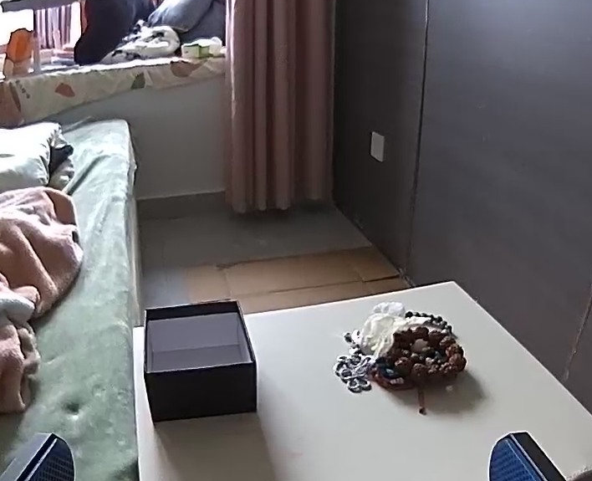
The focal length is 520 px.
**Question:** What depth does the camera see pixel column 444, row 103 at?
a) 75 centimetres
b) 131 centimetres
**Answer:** b

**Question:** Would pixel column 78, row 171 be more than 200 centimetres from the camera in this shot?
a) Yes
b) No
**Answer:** b

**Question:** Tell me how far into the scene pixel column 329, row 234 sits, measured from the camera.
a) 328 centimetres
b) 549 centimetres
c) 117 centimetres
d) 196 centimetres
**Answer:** d

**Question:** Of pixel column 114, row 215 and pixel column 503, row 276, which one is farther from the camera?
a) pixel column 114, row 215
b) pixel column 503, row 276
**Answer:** b

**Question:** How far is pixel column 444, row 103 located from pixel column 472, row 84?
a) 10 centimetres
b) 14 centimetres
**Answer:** b

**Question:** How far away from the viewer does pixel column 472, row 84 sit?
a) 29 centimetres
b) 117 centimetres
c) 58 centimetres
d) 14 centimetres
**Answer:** b

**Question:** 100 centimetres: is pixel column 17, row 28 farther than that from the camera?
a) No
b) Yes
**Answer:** b

